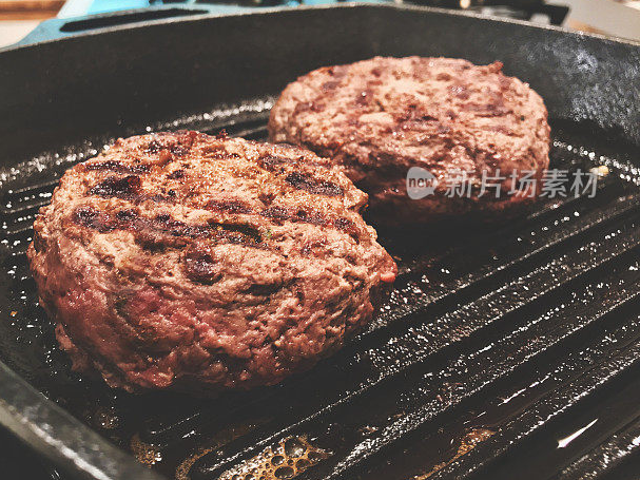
Which of the two, the point at (258, 174) or the point at (540, 50), is further from the camera? Return JSON.

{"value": "point at (540, 50)"}

What is the distance between the camera and the grilled burger patty at (206, 262), in millimetres? Return JSON.

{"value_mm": 287}

How far off is the point at (165, 279) from whoever took this picture, in millimetres? Return JSON.

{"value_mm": 284}

Find the distance between the point at (415, 218) and the camera. Answer in millimetres. Return JSON.

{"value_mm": 348}

How far off is the grilled burger patty at (206, 262) from the point at (540, 50), in millimetres? Return JSON.

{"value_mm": 205}

